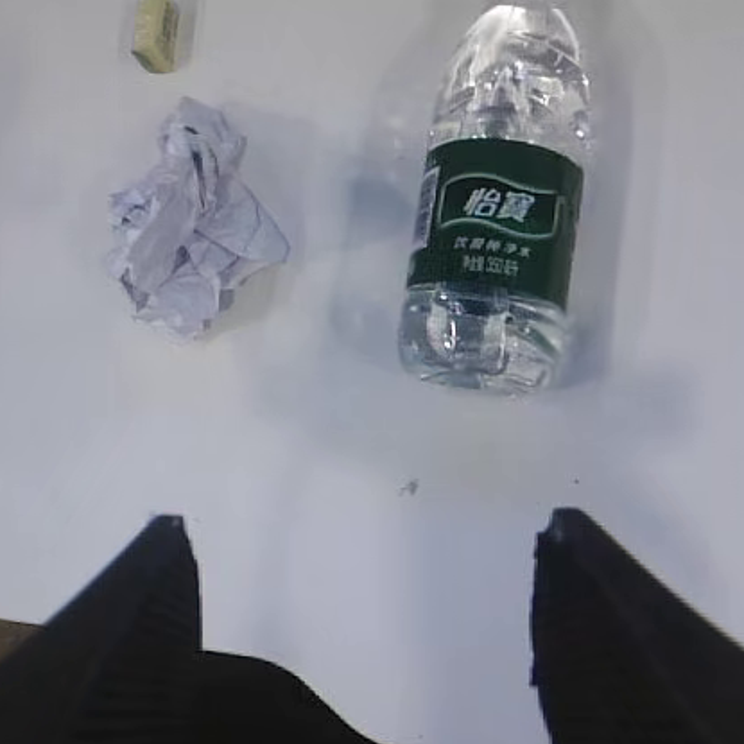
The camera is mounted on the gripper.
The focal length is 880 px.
1. Say the bottle near (484, 325) is blown rightward. Does it drift toward the middle or the edge of the image?
the edge
2. If a curtain were drawn across the photo starting from the right edge, would the yellow eraser be hidden before the centre is?
no
3. With a horizontal ruler's zero at the left edge of the photo, which has the larger reading, the bottle near (484, 325) or the yellow eraser?
the bottle
4. To move the paper near (194, 230) to the centre of the picture, should it be slid left or right?
right
5. If this image were a map with north pointing up, which of the bottle near (484, 325) or the yellow eraser would lie further north?
the yellow eraser
6. Suppose the photo is turned upside down. Does the yellow eraser end up nearer the bottom than the bottle near (484, 325)?
yes
